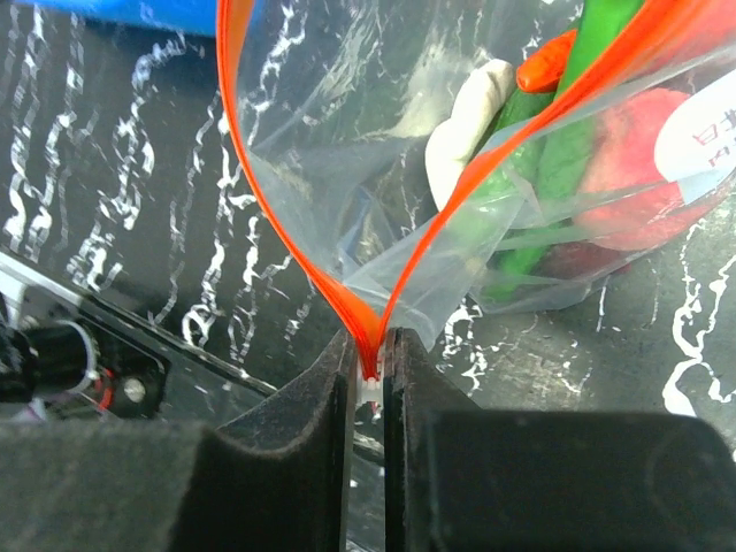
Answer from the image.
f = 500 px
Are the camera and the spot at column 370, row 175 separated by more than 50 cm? No
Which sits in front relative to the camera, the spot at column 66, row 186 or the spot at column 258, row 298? The nearer one is the spot at column 258, row 298.
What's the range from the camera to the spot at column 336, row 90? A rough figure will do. Roughly 36 cm.
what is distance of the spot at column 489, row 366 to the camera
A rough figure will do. About 31 cm.
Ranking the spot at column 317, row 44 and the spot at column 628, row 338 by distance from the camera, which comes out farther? The spot at column 317, row 44 is further.
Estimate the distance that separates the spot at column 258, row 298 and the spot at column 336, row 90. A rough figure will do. Somewhere around 17 cm.
